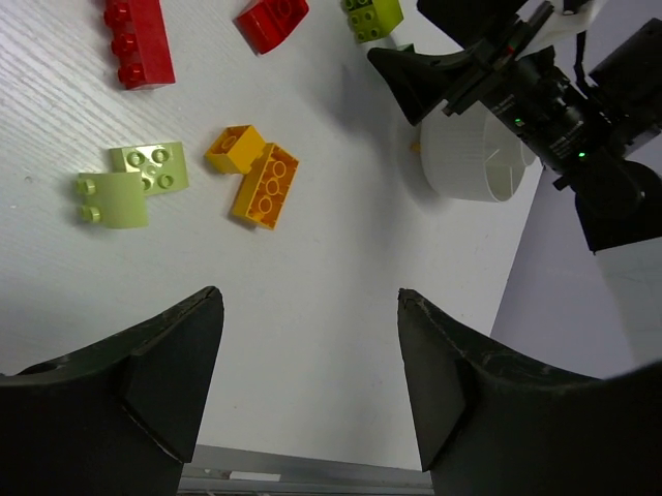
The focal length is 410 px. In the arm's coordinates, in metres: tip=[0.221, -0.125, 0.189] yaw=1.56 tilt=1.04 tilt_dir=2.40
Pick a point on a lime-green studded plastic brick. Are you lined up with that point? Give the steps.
Lime-green studded plastic brick: pixel (159, 162)
Going straight down, the gripper lands at: (113, 242)
Offset right in the image ≈ 0.024 m
Offset up in the image ≈ 0.052 m
Image right, in the arm's axes = (cos(yaw), sin(yaw)) = (cos(1.56), sin(1.56)) = (0.011, 1.000)
Image up, in the arm's axes = (-sin(yaw), cos(yaw)) = (-1.000, 0.011)
Move = offset right * image right + offset up * image up = 0.024 * (0.011, 1.000) + 0.052 * (-1.000, 0.011) = (-0.052, 0.025) m
Goal = tip + move = (0.221, -0.125) + (-0.052, 0.025) = (0.169, -0.100) m
Length of the move = sqrt((-0.052)^2 + 0.025^2) = 0.058 m
Lined up (within 0.02 m)? 0.058 >= 0.02, so no
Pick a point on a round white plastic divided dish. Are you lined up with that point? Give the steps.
Round white plastic divided dish: pixel (474, 160)
Going straight down, the gripper lands at: (113, 242)
Offset right in the image ≈ 0.342 m
Offset up in the image ≈ 0.060 m
Image right, in the arm's axes = (cos(yaw), sin(yaw)) = (cos(1.56), sin(1.56)) = (0.011, 1.000)
Image up, in the arm's axes = (-sin(yaw), cos(yaw)) = (-1.000, 0.011)
Move = offset right * image right + offset up * image up = 0.342 * (0.011, 1.000) + 0.060 * (-1.000, 0.011) = (-0.056, 0.343) m
Goal = tip + move = (0.221, -0.125) + (-0.056, 0.343) = (0.165, 0.218) m
Length of the move = sqrt((-0.056)^2 + 0.343^2) = 0.348 m
Lined up (within 0.02 m)? 0.348 >= 0.02, so no
